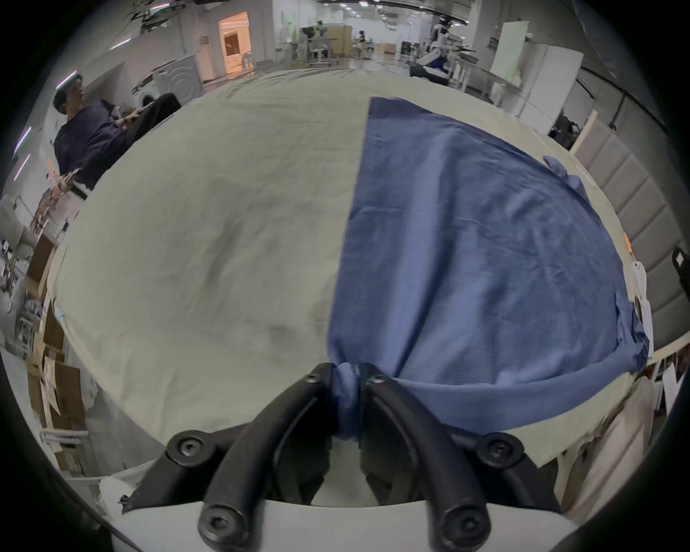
estimated depth of the spot at pixel (x=233, y=128) ... 25 centimetres.
the spot at pixel (x=224, y=283) depth value ... 13 centimetres.
more distant: the spot at pixel (x=493, y=200) or the spot at pixel (x=222, y=353) ... The spot at pixel (x=493, y=200).
the spot at pixel (x=507, y=332) depth value ... 13 centimetres.
range the spot at pixel (x=222, y=353) to the spot at pixel (x=507, y=332) ... 21 centimetres.
sensor-to-spot at pixel (x=456, y=297) distance ... 14 centimetres.
the spot at pixel (x=176, y=360) depth estimate ... 11 centimetres.
